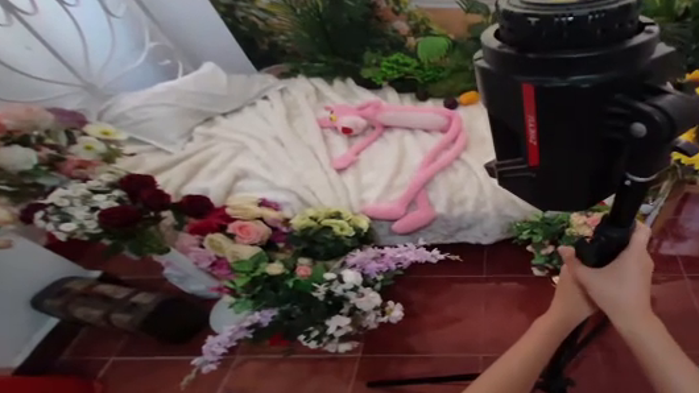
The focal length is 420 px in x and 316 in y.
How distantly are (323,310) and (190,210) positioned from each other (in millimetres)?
541

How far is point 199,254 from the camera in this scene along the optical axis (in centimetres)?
174.5

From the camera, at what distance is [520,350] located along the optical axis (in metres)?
0.371

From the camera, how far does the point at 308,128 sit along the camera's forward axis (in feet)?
7.701

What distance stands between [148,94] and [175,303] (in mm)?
1351

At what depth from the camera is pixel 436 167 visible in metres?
1.671

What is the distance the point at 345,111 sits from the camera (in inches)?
85.91

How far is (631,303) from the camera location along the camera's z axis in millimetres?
321

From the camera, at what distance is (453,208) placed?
167.5 cm

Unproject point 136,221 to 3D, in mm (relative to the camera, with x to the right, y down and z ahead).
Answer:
(-508, 103, 1396)

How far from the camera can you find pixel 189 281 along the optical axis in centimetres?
248.1

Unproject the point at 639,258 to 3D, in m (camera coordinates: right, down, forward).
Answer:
(0.268, 0.075, 0.338)

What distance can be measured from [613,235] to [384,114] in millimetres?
1961

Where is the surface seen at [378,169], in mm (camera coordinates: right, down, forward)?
(128, -148, 1917)

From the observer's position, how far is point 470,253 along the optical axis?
195.3cm
